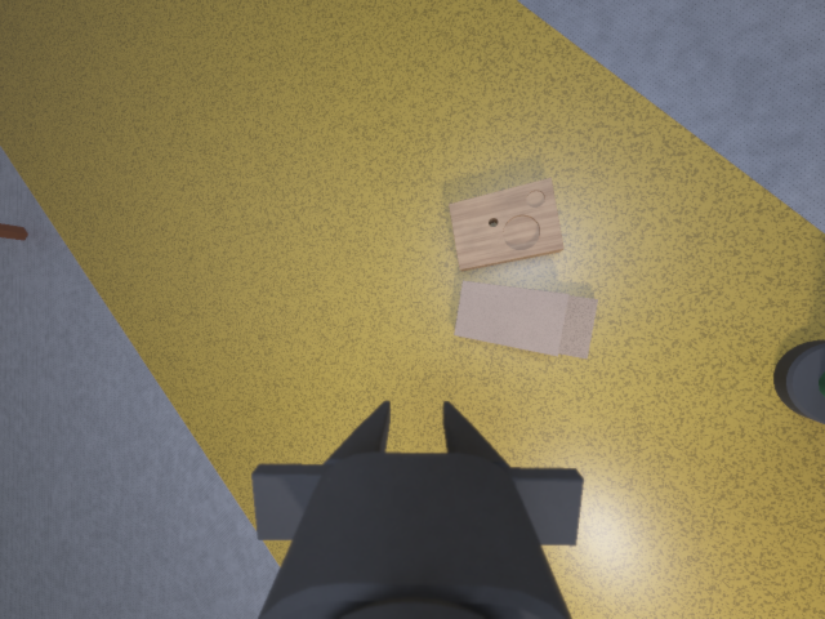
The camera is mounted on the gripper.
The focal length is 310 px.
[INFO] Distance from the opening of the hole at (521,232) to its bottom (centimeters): 0.6
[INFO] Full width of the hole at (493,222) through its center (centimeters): 1.2
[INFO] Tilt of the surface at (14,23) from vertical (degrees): 90
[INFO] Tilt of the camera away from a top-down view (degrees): 16
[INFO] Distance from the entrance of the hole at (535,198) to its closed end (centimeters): 0.4
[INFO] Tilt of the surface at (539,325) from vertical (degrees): 81
